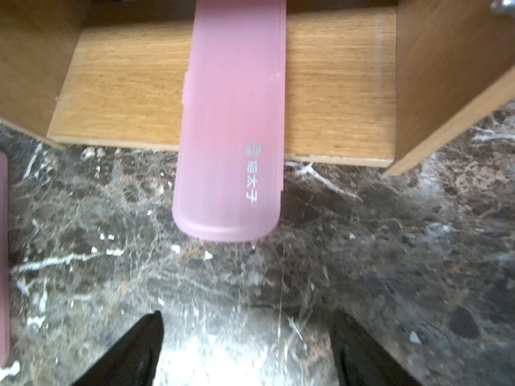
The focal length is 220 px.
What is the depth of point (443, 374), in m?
0.133
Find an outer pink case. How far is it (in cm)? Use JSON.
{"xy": [230, 156], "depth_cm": 15.5}
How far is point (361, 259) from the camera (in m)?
0.155
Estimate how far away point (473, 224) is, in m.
0.146
